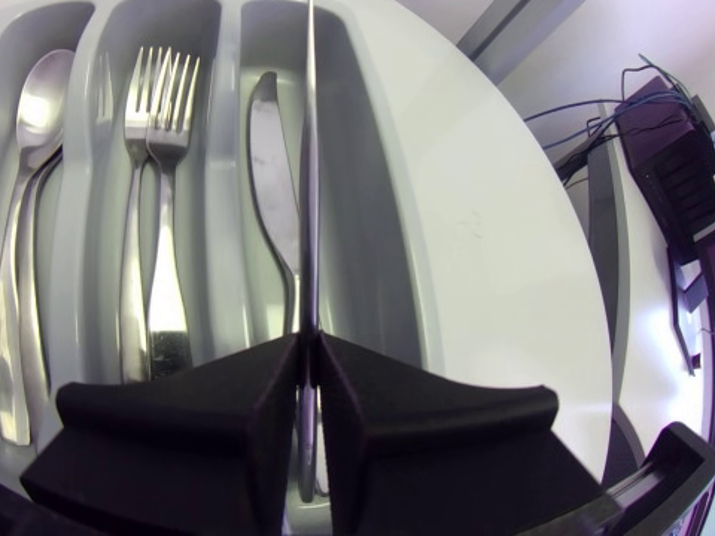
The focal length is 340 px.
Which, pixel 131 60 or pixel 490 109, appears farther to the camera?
pixel 490 109

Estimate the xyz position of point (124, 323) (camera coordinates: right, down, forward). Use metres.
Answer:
(-0.090, 0.023, 0.109)

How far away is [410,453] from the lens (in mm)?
42

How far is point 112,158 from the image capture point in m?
0.124

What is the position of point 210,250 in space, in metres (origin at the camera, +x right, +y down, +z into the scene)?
(-0.054, -0.006, 0.118)

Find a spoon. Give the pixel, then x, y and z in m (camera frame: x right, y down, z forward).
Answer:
[29,224], at (-0.145, -0.018, 0.096)

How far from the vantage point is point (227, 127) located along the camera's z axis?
121mm

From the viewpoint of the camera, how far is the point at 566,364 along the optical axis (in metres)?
0.231

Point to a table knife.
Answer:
(309, 179)

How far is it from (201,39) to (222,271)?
4.80 inches

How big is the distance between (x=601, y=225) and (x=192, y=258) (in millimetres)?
668

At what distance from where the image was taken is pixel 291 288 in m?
0.147

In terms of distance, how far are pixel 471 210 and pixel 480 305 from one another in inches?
2.60

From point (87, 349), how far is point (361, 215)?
122mm

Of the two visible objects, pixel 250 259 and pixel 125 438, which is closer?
pixel 125 438

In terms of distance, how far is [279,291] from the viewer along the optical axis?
147mm

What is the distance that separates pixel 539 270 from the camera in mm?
243

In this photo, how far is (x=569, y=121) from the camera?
68.8 centimetres

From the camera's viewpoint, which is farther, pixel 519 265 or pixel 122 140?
pixel 519 265
